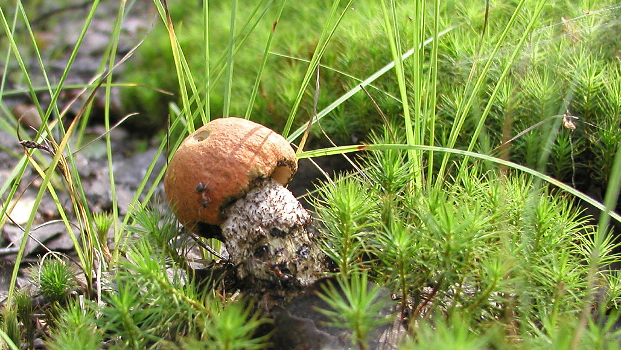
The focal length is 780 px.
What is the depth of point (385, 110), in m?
0.418
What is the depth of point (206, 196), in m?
0.313
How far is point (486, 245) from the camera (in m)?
0.309
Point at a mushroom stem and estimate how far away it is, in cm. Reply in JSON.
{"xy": [273, 238], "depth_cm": 31.7}
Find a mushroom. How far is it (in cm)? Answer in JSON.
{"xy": [245, 201], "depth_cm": 32.2}
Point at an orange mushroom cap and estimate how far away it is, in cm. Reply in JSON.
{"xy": [224, 170], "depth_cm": 31.1}
